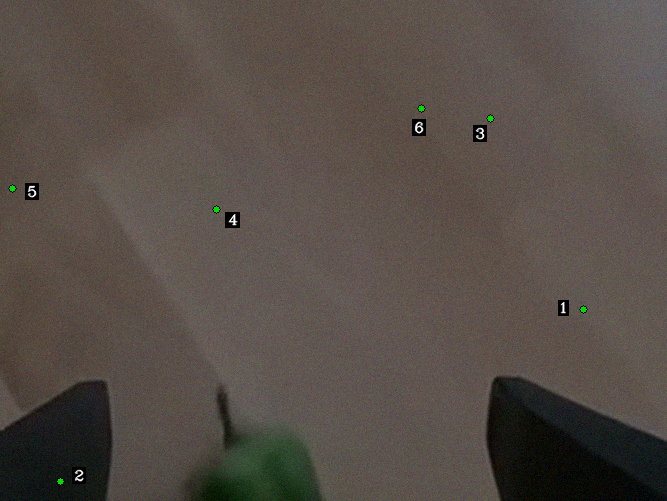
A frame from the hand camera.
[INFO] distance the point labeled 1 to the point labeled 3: 6.5 centimeters
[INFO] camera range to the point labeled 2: 8.1 centimeters
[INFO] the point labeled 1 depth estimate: 21.9 centimeters
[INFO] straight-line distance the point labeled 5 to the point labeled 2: 14.6 centimeters
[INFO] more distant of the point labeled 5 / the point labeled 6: The point labeled 6
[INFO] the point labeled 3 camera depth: 24.0 centimeters
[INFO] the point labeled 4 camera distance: 21.4 centimeters
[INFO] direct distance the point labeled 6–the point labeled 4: 7.2 centimeters
